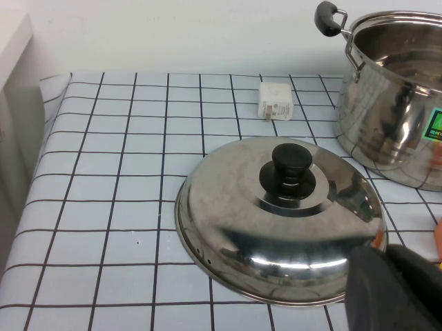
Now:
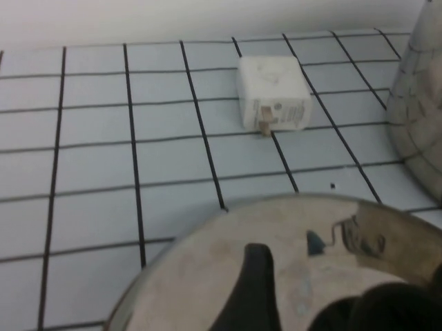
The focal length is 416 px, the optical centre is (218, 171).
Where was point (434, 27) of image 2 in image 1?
[347, 71]
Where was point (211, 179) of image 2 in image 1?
[238, 135]
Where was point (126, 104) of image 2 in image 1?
[199, 101]
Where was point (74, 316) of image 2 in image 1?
[178, 171]
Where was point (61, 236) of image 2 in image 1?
[171, 147]
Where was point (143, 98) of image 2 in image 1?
[207, 100]
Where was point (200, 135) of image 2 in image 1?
[235, 118]
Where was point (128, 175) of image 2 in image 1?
[198, 130]
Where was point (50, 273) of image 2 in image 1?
[167, 158]
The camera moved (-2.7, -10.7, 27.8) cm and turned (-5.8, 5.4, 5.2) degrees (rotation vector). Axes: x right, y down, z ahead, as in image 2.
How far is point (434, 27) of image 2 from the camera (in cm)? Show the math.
Same point in image 1: (347, 71)
Lens distortion: small
Without the rotation = (347, 71) rotated by (5.8, -5.4, -5.2) degrees = (297, 18)
Disparity in x = 297 - 434 = -137 px
Pixels from centre = 297 - 218 = 79 px
Depth = (focal length * move right - pixels from centre * move ahead) / disparity = (416 * (-2.7) - 79 * 27.8) / (-137) = (-1123.2 - 2196.2) / (-137) = -3319.4 / (-137) = 24.2 cm
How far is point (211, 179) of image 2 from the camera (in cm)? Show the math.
Same point in image 1: (238, 135)
Lens distortion: small
Without the rotation = (238, 135) rotated by (5.8, -5.4, -5.2) degrees = (193, 92)
Disparity in y = 92 - 179 = -87 px
Pixels from centre = 92 - 171 = -79 px
Depth = (focal length * move down - pixels from centre * move ahead) / disparity = (416 * (-10.7) - (-79) * 27.8) / (-87) = (-4451.2 - (-2196.2)) / (-87) = -2255 / (-87) = 25.9 cm
